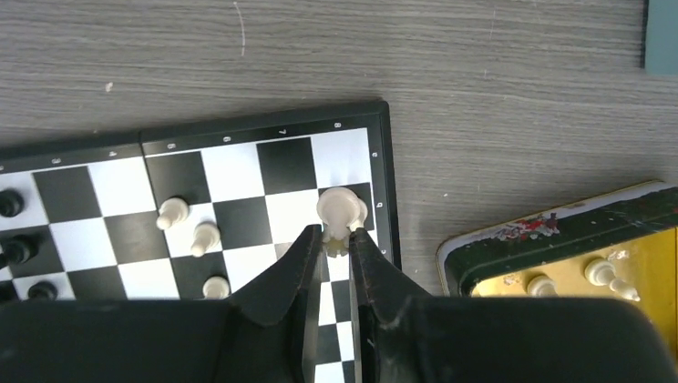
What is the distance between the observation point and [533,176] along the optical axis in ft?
0.856

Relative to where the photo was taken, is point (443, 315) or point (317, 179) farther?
point (317, 179)

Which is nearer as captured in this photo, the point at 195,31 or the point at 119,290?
the point at 195,31

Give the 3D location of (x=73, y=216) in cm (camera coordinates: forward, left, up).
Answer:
(23.0, 15.5, -1.5)

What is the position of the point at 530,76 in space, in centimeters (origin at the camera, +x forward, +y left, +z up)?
(24.1, -11.9, 7.1)

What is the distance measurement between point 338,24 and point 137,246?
0.178 metres

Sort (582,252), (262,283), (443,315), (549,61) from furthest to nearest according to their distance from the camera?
1. (549,61)
2. (582,252)
3. (262,283)
4. (443,315)

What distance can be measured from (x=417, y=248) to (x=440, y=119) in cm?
8.9

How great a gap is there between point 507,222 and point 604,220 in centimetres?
5.7

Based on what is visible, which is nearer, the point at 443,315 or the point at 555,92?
the point at 443,315

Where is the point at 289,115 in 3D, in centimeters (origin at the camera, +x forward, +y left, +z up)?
(22.4, 2.8, 4.4)

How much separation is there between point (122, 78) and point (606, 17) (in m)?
0.289

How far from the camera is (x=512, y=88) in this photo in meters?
0.242

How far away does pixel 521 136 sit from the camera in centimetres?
25.2

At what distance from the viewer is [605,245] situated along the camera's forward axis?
217 mm

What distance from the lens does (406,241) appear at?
0.268 metres

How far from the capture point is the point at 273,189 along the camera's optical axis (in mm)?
234

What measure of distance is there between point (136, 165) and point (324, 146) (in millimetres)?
108

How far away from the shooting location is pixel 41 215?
0.748 feet

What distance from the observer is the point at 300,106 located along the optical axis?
0.775 feet

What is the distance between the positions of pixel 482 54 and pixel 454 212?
0.334ft

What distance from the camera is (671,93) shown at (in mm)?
250

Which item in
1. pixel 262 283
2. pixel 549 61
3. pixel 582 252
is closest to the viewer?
pixel 262 283
